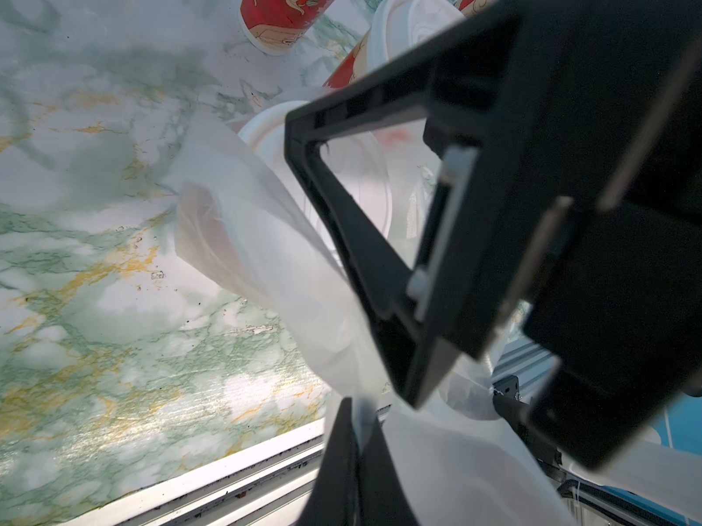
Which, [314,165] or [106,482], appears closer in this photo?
[314,165]

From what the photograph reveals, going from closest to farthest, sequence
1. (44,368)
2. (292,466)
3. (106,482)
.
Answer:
(44,368)
(106,482)
(292,466)

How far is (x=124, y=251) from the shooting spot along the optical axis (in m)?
0.232

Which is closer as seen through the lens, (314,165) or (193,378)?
(314,165)

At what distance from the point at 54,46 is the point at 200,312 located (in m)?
0.214

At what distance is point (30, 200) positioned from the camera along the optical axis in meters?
0.201

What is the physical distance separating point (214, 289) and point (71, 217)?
112mm

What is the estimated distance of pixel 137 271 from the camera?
0.237 metres

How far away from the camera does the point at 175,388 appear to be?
254 mm

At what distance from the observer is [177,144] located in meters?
0.252

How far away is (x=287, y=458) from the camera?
0.317 m

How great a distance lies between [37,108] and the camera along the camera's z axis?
201 millimetres

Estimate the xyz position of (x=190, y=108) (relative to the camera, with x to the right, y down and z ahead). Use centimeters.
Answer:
(-14.4, -13.0, 25.7)

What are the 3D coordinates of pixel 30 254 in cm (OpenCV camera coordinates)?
(-22.1, -0.6, 20.1)

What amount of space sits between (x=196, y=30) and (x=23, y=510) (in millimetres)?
366

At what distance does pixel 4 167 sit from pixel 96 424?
18.0 cm

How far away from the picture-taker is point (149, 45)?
23.8 cm
